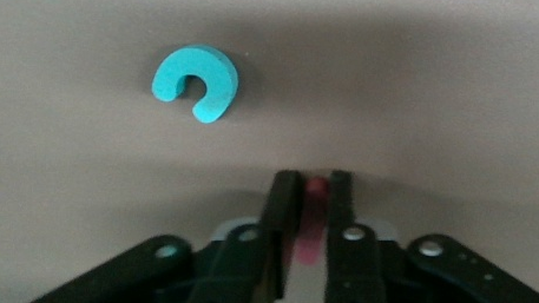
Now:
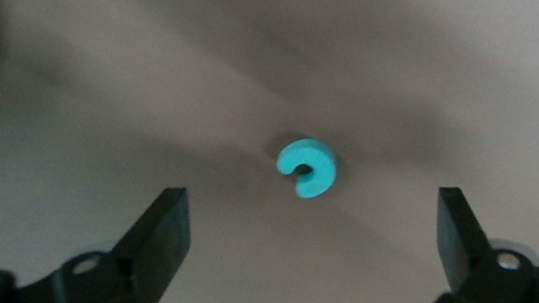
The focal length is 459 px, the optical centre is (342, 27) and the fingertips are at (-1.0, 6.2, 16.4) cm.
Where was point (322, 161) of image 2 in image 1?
[217, 68]
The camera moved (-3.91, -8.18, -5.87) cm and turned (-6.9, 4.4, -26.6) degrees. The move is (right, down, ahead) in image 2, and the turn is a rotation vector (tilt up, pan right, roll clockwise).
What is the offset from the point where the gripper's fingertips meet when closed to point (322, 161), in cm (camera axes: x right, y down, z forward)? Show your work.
In image 1: (217, 68)
Lens distortion: small
Without the rotation = (217, 68) rotated by (6.9, -4.4, 26.6) degrees = (186, -55)
Disparity in y = -55 - 161 = -216 px
Pixels from centre = -55 - 27 = -82 px
Depth = (focal length · move down - pixels from centre · move ahead) / disparity = (459 · (-8.18) - (-82) · (-5.87)) / (-216) = (-3754.62 - 481.34) / (-216) = -4235.96 / (-216) = 19.6 cm
Right of the camera = (x - centre x) · depth / focal length = (322 - 342) · 19.6 / 459 = -0.9 cm
Down from the camera = (y - centre y) · depth / focal length = (161 - 27) · 19.6 / 459 = 5.7 cm
From the fingertips = (right, down, depth) - fingertips = (-0.9, 5.7, 19.6) - (-1.0, 6.2, 16.4) = (0.1, -0.5, 3.2) cm
Between the fingers? no
